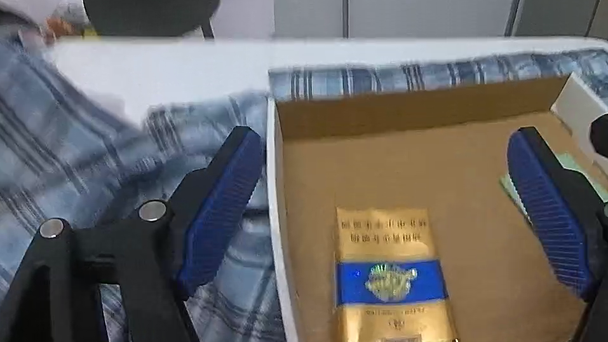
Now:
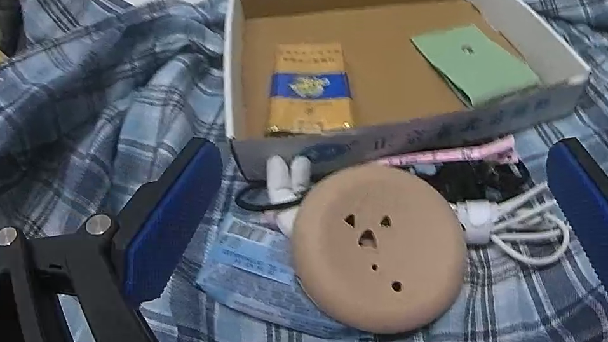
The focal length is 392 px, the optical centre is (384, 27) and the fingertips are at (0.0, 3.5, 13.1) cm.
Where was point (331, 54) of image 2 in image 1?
[415, 228]
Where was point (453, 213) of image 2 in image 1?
out of view
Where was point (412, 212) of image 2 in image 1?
out of view
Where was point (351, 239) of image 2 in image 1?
out of view
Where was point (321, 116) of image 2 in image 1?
[412, 331]
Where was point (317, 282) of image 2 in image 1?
out of view
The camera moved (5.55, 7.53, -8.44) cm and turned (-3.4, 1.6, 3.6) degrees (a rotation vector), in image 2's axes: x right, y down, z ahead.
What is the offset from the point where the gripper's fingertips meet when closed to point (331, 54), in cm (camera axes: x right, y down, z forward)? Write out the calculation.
Match in image 1: (415, 228)
Lens distortion: too large to triangulate
Estimated depth ≈ 28.2 cm
Right of the camera = (x - centre x) × depth / focal length = (331 - 384) × 28.2 / 392 = -3.8 cm
Down from the camera = (y - centre y) × depth / focal length = (54 - 27) × 28.2 / 392 = 1.9 cm
From the fingertips = (right, down, depth) - fingertips = (-3.8, 1.9, 28.2) - (0.0, 3.5, 13.1) = (-3.8, -1.6, 15.1) cm
Between the fingers? no
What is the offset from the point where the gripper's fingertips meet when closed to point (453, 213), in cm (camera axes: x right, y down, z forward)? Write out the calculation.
Match in image 1: out of view, so can't triangulate
Estimated depth ≈ 17.2 cm
Right of the camera ≈ 3.3 cm
Down from the camera ≈ 9.0 cm
From the fingertips = (right, down, depth) - fingertips = (3.3, 9.0, 17.2) - (0.0, 3.5, 13.1) = (3.3, 5.5, 4.1) cm
Between the fingers? no
